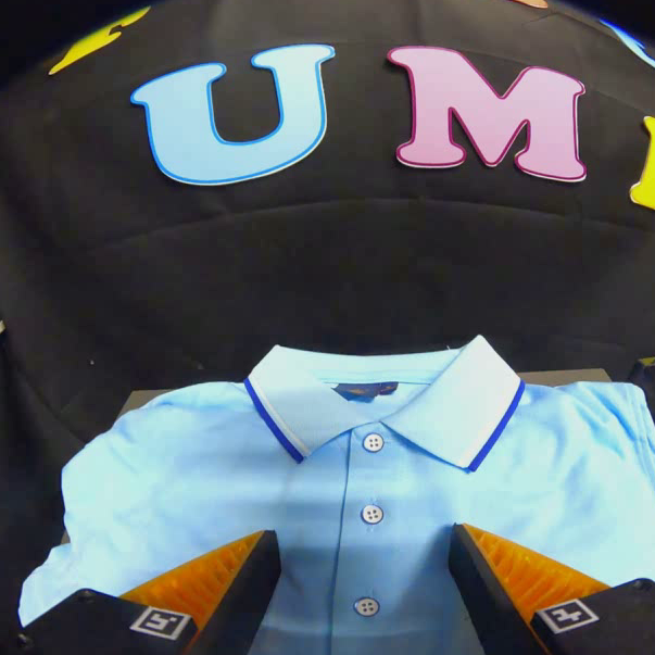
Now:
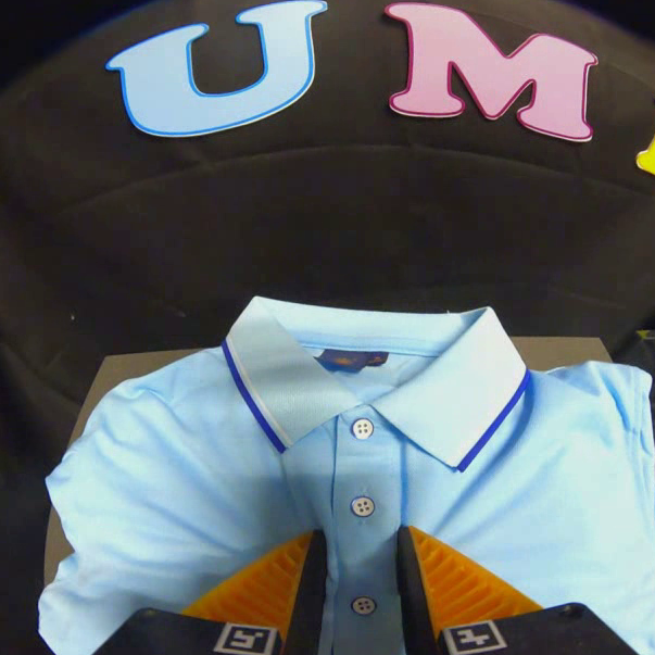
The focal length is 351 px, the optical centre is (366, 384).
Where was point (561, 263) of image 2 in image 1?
[566, 309]
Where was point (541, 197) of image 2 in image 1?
[542, 244]
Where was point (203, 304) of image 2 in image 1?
[221, 356]
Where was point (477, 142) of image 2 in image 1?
[479, 192]
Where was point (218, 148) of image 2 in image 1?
[240, 199]
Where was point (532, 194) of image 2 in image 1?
[534, 242]
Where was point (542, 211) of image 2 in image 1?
[544, 258]
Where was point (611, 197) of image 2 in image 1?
[609, 237]
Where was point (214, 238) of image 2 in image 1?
[233, 290]
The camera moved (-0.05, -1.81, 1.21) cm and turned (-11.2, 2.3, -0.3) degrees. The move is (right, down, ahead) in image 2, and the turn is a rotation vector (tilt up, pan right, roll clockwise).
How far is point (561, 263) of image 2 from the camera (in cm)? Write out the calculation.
Match in image 1: (566, 309)
Lens distortion: too large to triangulate
Depth ≈ 60.7 cm
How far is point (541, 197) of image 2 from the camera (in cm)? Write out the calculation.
Match in image 1: (542, 244)
Lens distortion: too large to triangulate
Depth ≈ 48.2 cm
